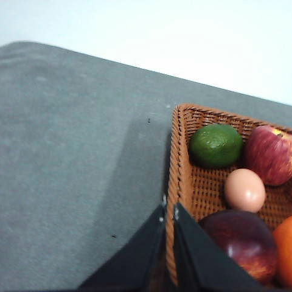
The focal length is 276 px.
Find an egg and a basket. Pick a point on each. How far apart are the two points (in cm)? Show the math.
Egg: at (245, 190), depth ~ 29.2 cm
Basket: at (180, 165), depth ~ 26.7 cm
Difference in the image plane ~ 7.5 cm
Depth difference = 29.2 - 26.7 = 2.5 cm
Straight-line distance = sqrt(difference in the image plane**2 + depth difference**2) = sqrt(7.5**2 + 2.5**2) = 7.9 cm
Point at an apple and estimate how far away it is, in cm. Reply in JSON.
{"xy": [273, 154], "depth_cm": 33.7}
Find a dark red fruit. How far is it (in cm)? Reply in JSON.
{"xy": [240, 242], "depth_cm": 19.9}
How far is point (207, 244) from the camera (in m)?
0.091
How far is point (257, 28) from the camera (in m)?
0.652
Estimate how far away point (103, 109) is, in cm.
47.3
